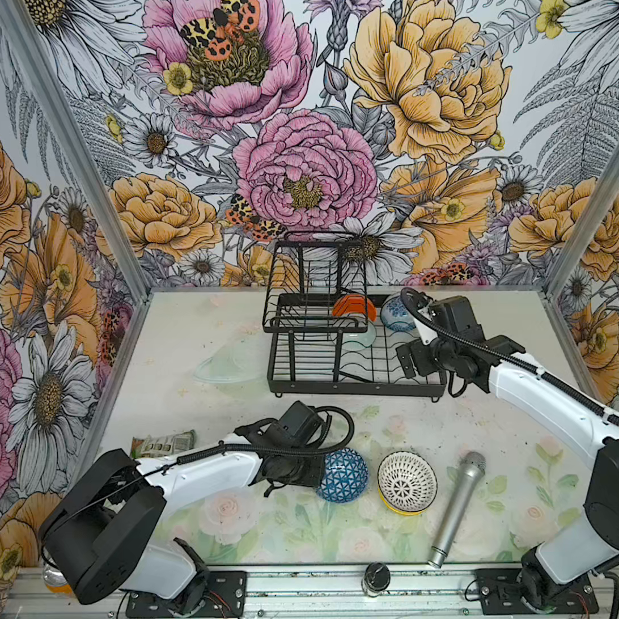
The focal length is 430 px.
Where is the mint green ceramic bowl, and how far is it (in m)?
(355, 342), 1.087 m
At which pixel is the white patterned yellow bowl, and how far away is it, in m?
(407, 481), 0.851 m
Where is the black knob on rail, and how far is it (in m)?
(377, 577), 0.685 m
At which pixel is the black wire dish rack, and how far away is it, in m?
(331, 330), 0.825 m
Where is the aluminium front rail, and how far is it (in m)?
(355, 610), 0.746 m
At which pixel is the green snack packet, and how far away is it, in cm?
(149, 446), 89.8 cm
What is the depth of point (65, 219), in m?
0.920
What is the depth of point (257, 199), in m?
1.060
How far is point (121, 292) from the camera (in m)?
1.176
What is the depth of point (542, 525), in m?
0.836
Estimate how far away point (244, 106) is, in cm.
89.2
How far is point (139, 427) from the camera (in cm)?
96.8
